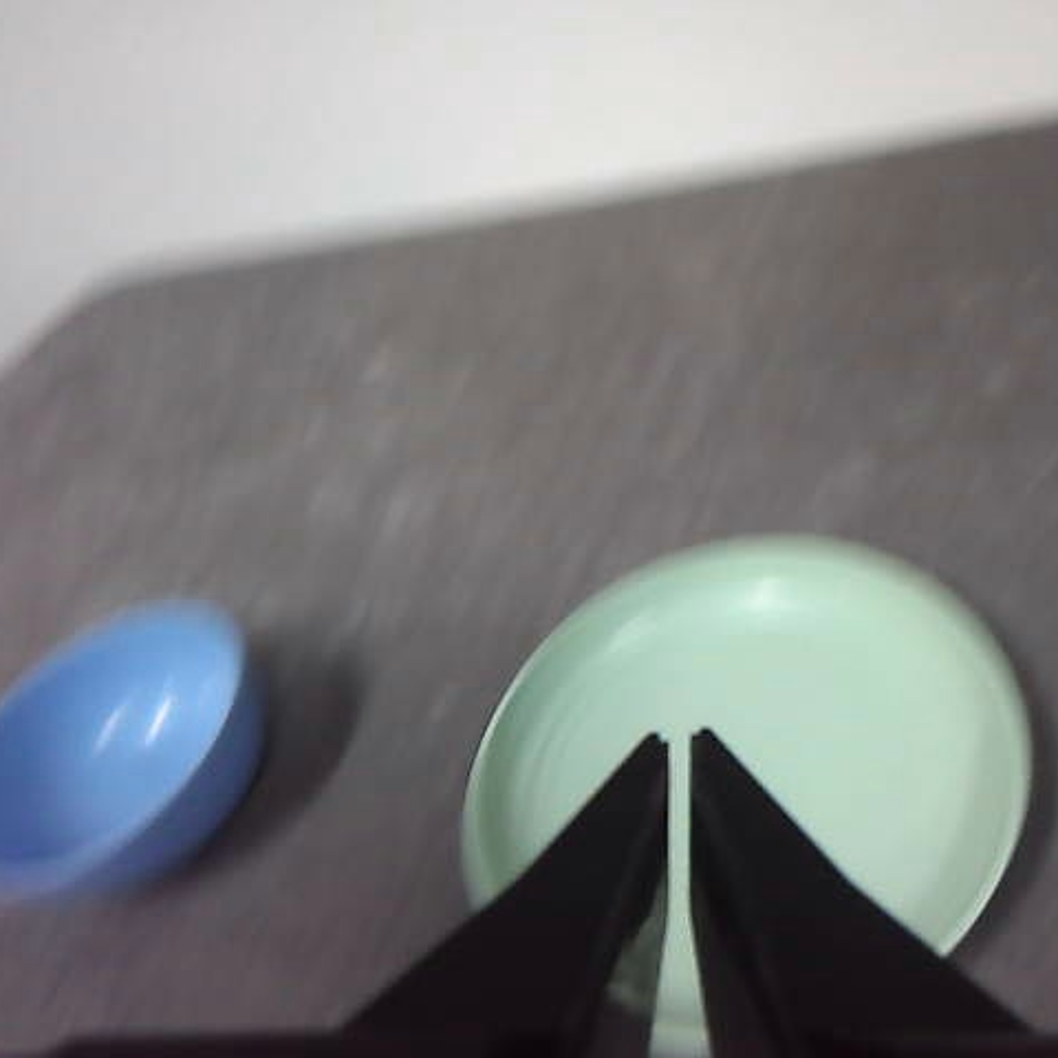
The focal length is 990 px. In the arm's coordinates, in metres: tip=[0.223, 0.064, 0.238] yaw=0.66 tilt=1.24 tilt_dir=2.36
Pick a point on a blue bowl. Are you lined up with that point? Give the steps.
Blue bowl: at (102, 746)
Going straight down, the gripper lands: below the picture
Gap right in the picture ≈ -0.346 m
Gap up in the picture ≈ 0.205 m
Picture right, in the arm's axes = (cos(yaw), sin(yaw)) = (cos(0.66), sin(0.66)) = (0.790, 0.613)
Picture up, in the arm's axes = (-sin(yaw), cos(yaw)) = (-0.613, 0.790)
Move = gap right × picture right + gap up × picture up = -0.346 × (0.790, 0.613) + 0.205 × (-0.613, 0.790) = (-0.399, -0.050) m
Goal = tip + move = (0.223, 0.064) + (-0.399, -0.050) = (-0.176, 0.014) m
Length of the move = √((-0.399)² + (-0.050)²) = 0.402 m
Lined up (within 0.02 m)? 0.402 ≥ 0.02, so no
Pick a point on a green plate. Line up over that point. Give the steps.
Green plate: at (834, 728)
Going straight down, the gripper lands: below the picture
Gap right in the picture ≈ -0.012 m
Gap up in the picture ≈ 0.157 m
Picture right, in the arm's axes = (cos(yaw), sin(yaw)) = (cos(0.66), sin(0.66)) = (0.790, 0.613)
Picture up, in the arm's axes = (-sin(yaw), cos(yaw)) = (-0.613, 0.790)
Move = gap right × picture right + gap up × picture up = -0.012 × (0.790, 0.613) + 0.157 × (-0.613, 0.790) = (-0.106, 0.117) m
Goal = tip + move = (0.223, 0.064) + (-0.106, 0.117) = (0.117, 0.181) m
Length of the move = √((-0.106)² + 0.117²) = 0.158 m
Lined up before moving (within 0.02 m)? 0.158 ≥ 0.02, so no
